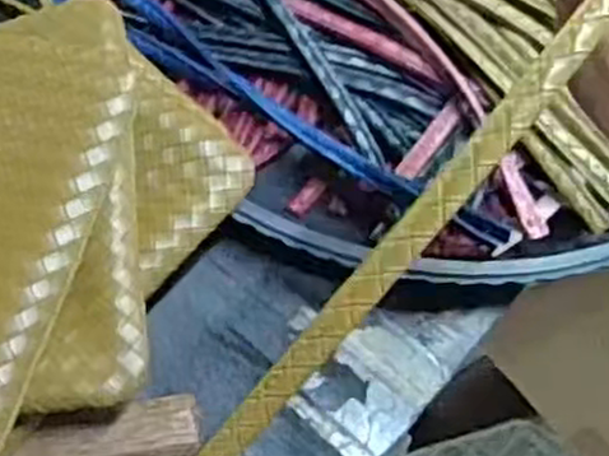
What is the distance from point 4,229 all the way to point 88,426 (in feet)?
0.321

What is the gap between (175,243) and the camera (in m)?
0.434

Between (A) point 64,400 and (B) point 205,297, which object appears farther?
(B) point 205,297

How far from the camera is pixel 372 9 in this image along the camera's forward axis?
51.3 centimetres

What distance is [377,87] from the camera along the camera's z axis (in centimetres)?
50.8

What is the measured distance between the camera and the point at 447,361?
19.46 inches

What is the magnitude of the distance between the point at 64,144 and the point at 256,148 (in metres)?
0.131

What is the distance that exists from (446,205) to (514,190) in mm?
230

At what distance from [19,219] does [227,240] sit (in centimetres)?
13.4

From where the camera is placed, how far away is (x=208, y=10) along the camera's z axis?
20.56 inches

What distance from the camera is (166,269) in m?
0.431

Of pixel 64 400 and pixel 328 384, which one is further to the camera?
pixel 328 384

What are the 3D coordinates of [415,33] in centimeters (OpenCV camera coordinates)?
(5.6, -10.0, 50.8)

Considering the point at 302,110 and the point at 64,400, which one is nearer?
the point at 64,400

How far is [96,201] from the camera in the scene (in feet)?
1.326

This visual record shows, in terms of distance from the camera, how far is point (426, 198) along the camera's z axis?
271 millimetres

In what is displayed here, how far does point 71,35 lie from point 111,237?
10.5 centimetres

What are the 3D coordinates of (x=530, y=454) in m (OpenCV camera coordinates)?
(0.296, 0.301, 1.255)

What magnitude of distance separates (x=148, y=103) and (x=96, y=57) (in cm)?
3.6

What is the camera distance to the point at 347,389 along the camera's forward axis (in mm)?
482

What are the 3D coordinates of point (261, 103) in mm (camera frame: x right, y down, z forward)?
(-24, -66, 502)
